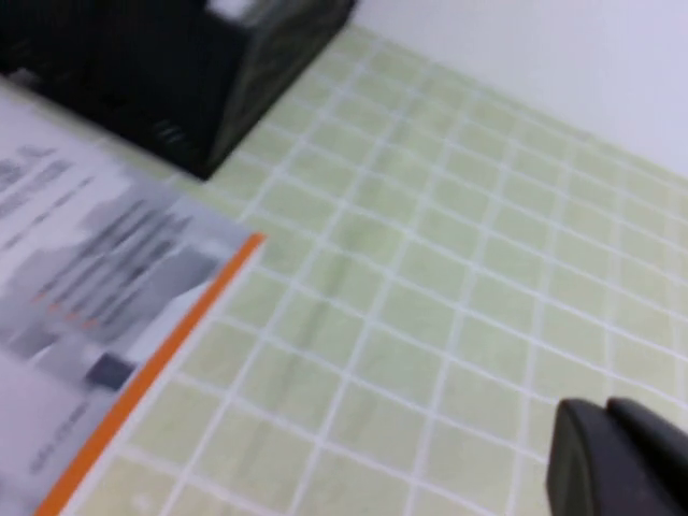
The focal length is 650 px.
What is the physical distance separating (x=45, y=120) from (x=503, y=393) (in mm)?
312

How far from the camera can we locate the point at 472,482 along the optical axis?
32.3 centimetres

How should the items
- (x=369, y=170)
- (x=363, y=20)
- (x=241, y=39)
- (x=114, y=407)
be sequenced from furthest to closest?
1. (x=363, y=20)
2. (x=369, y=170)
3. (x=241, y=39)
4. (x=114, y=407)

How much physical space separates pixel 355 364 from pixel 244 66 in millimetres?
169

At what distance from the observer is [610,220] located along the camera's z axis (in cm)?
51.1

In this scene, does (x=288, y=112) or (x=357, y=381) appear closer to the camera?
(x=357, y=381)

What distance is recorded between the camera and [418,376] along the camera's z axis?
35.5 cm

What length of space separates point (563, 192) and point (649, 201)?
0.286 feet

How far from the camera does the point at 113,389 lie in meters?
0.274

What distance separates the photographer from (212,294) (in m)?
0.323

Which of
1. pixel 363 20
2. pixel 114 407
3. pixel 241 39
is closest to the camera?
pixel 114 407

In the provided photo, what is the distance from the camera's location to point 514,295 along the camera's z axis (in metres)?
0.422

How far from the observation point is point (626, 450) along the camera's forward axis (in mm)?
92

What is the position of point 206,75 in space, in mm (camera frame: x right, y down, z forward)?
(-68, -102, 348)

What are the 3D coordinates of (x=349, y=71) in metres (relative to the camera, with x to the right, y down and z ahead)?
(0.012, -0.161, 0.539)

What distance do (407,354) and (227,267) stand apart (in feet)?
0.365

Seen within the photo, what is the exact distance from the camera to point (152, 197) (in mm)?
354

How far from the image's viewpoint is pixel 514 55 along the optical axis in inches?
22.37

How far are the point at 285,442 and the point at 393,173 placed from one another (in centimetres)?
23.0

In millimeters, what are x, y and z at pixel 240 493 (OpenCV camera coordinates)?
(-41, 99, 282)

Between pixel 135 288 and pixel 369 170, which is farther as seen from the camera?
pixel 369 170

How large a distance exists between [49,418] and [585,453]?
0.224m
